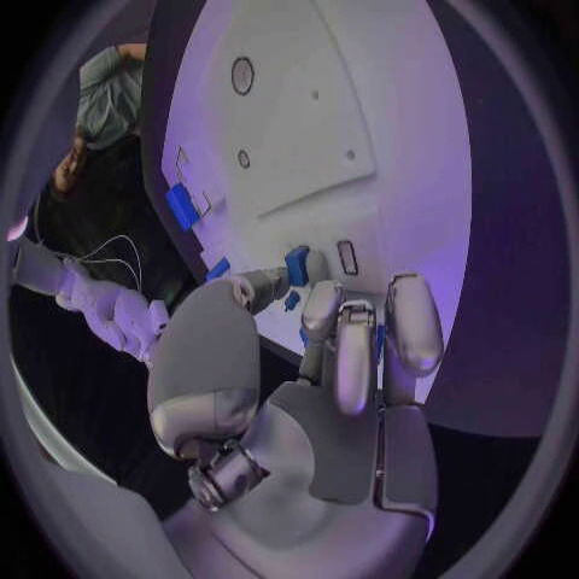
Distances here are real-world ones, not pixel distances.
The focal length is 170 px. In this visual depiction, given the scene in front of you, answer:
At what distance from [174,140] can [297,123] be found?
202mm

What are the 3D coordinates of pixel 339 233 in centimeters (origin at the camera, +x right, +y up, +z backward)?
(3.1, 3.0, -10.3)

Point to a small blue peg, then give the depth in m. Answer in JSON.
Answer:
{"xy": [298, 262], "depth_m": 0.121}

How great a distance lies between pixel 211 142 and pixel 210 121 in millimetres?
17

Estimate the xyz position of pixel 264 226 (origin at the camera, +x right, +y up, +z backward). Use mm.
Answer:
(-26, 49, -151)

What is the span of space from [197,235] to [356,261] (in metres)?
0.299

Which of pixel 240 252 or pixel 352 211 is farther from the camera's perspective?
pixel 240 252

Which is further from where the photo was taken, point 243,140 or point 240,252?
point 240,252

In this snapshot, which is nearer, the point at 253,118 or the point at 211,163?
the point at 253,118

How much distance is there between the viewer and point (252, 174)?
115mm

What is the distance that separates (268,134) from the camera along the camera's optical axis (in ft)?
0.287

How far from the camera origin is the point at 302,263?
0.403 feet

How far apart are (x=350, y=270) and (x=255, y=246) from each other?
0.359 feet

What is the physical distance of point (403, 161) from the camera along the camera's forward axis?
0.200ft

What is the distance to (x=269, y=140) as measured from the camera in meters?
0.090

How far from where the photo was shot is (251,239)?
0.579ft

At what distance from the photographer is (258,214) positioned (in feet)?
0.454

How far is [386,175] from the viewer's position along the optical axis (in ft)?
0.232
